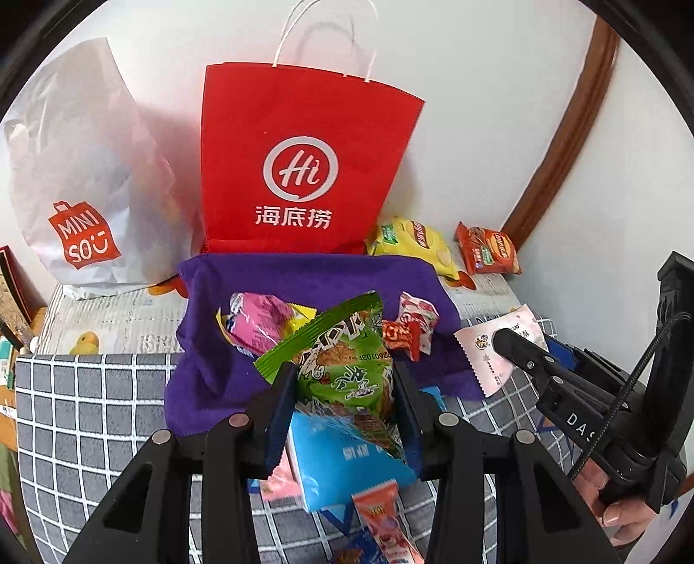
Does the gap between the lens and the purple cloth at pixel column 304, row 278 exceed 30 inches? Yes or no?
No.
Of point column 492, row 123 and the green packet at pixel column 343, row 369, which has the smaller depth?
The green packet at pixel column 343, row 369.
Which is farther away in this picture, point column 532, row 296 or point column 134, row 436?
Point column 532, row 296.
